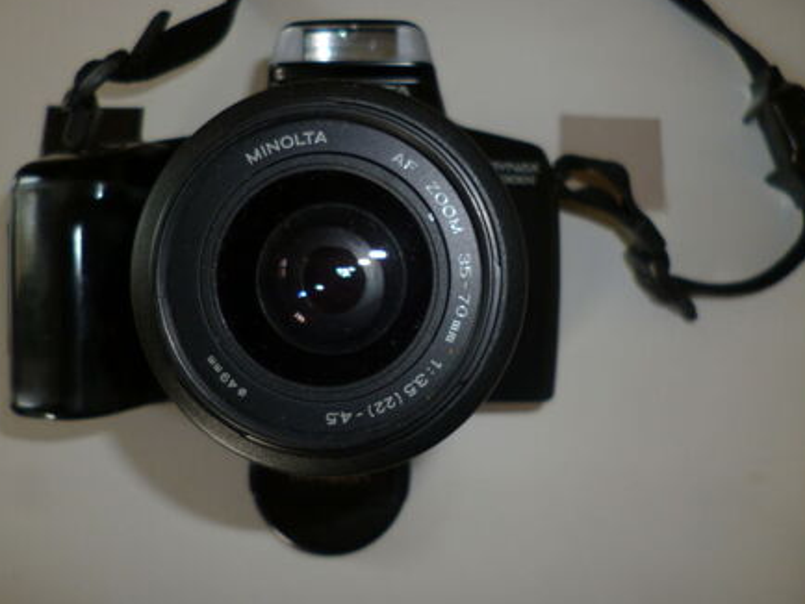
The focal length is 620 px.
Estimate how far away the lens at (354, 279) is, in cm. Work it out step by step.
Endpoints: (131, 279), (528, 279)
True span: about 7.5 cm
Span in the image = 528 - 131 = 397 px
Distance from the camera = focal length * true span / span in the image = 620 * 7.5 / 397 = 11.7 cm
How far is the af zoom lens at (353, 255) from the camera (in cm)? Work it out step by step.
Endpoints: (131, 280), (526, 280)
True span: about 7.5 cm
Span in the image = 526 - 131 = 395 px
Distance from the camera = focal length * true span / span in the image = 620 * 7.5 / 395 = 11.8 cm
